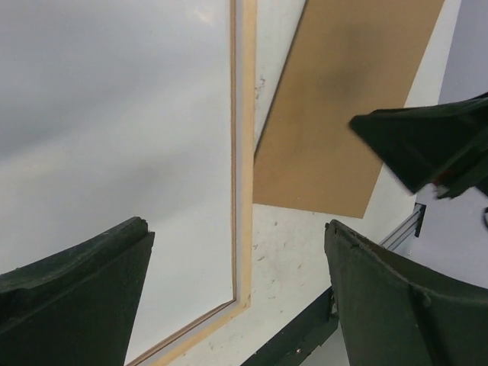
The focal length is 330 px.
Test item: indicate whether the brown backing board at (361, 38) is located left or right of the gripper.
Right.
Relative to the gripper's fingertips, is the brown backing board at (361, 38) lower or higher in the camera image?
Higher.
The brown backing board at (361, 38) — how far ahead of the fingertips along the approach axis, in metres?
Approximately 0.303 metres.
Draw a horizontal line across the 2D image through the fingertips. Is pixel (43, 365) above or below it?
Below.
